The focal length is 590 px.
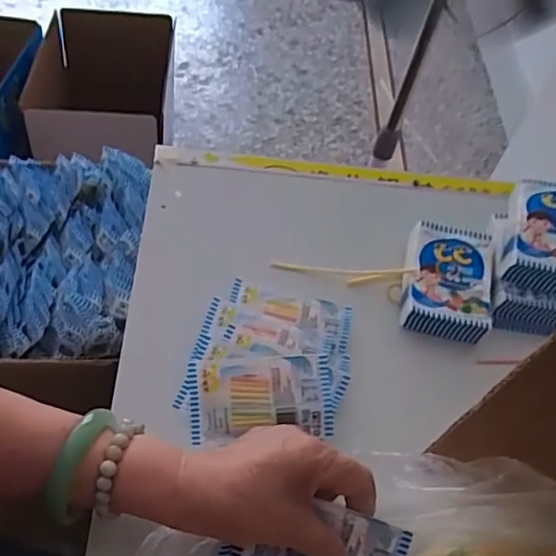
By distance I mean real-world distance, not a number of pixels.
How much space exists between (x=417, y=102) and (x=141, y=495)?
1.86 m

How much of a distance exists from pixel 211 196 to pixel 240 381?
27.3cm

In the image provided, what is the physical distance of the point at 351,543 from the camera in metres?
0.36

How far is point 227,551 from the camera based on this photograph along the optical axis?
353 mm

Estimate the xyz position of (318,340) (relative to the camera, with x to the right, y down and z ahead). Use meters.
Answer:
(0.030, 0.056, 0.488)

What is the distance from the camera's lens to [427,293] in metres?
0.53

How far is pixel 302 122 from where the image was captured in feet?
6.37

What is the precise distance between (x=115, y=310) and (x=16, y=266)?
0.457 feet

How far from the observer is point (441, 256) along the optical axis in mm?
563

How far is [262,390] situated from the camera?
17.08 inches

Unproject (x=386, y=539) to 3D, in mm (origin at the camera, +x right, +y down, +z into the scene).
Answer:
(68, 167, 358)

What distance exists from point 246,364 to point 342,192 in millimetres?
277

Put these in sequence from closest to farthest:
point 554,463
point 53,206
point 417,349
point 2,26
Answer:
point 554,463 → point 417,349 → point 53,206 → point 2,26

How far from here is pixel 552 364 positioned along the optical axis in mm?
306

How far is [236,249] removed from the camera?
2.261 feet

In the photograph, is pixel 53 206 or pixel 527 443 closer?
pixel 527 443

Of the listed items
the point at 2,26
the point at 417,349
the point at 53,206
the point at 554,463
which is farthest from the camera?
the point at 2,26

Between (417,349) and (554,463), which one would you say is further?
(417,349)

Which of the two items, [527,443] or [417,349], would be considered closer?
[527,443]

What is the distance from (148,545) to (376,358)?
11.36 inches

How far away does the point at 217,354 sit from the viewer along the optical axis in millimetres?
452

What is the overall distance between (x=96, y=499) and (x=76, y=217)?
1.424 ft

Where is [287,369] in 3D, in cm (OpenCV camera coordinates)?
(0.4, 7.2, 44.1)
